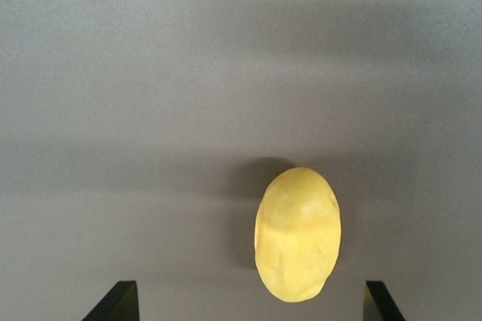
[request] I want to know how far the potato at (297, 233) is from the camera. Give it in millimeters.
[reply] It's roughly 211 mm from the lens.
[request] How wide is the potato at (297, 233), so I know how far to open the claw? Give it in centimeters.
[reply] Around 5.1 cm, I'd say.
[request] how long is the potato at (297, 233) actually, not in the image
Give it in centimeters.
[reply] 8.3 cm end to end.
